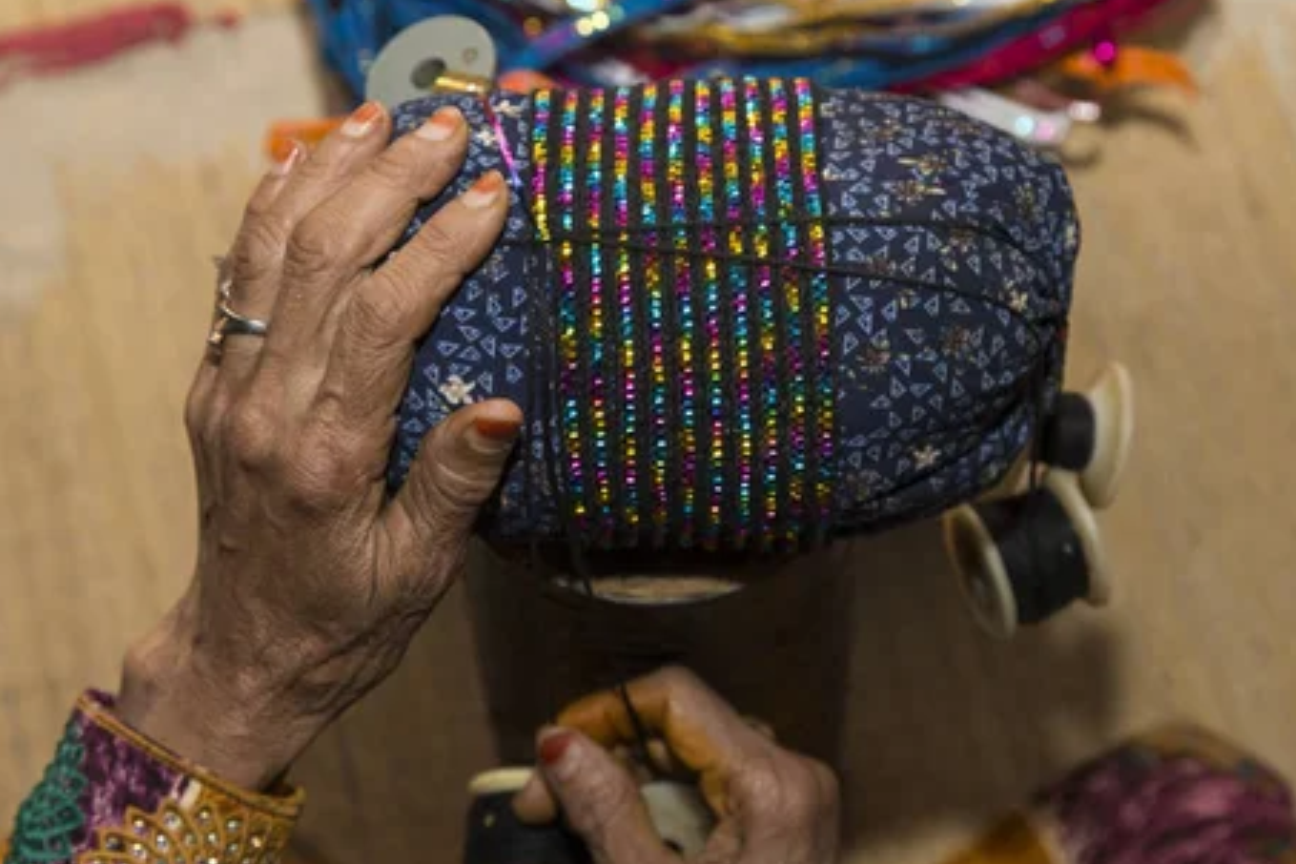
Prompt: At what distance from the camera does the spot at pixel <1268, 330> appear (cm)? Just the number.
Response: 92

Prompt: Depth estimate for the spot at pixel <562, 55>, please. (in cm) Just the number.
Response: 89

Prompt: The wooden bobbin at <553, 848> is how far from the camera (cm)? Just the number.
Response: 69

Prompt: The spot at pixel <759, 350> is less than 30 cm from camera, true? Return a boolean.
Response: false

